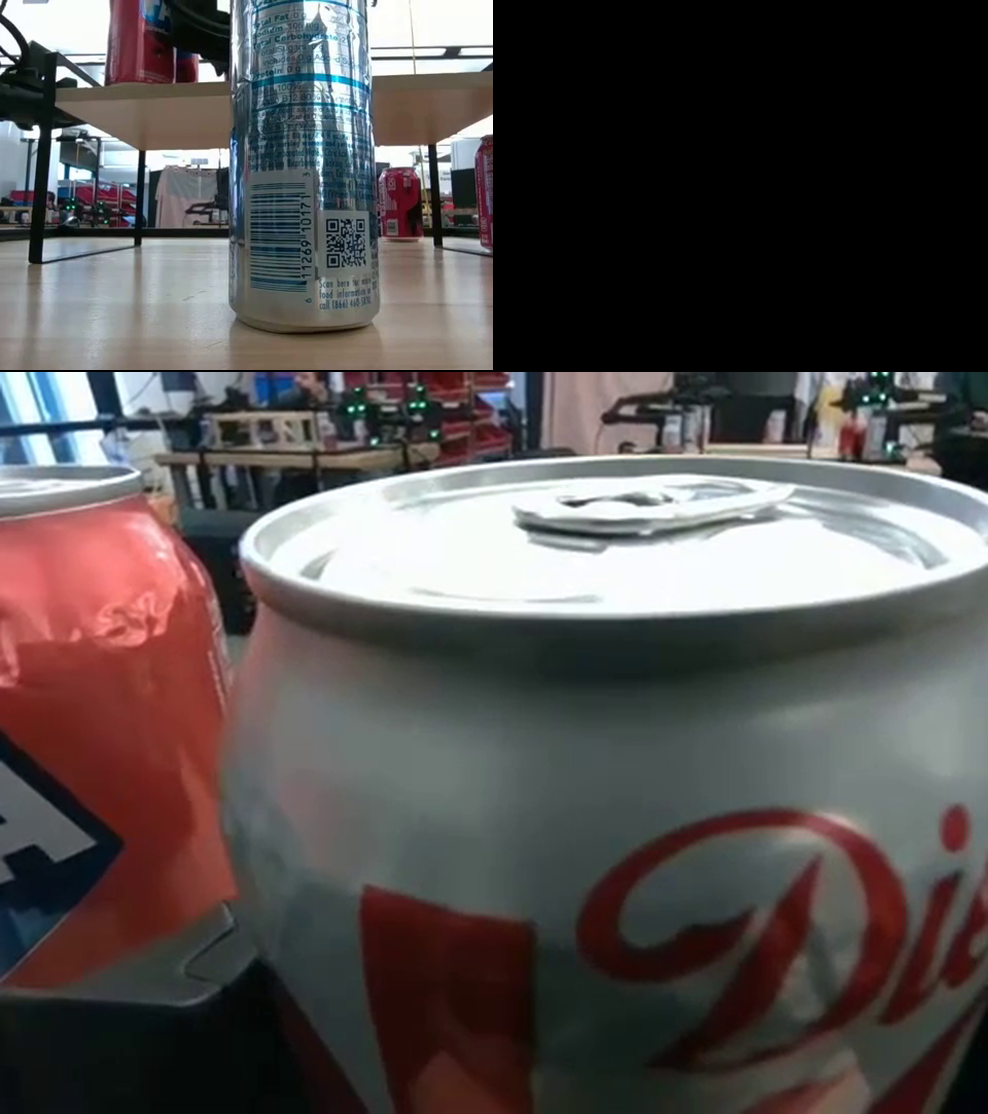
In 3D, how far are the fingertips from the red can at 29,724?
80 mm.
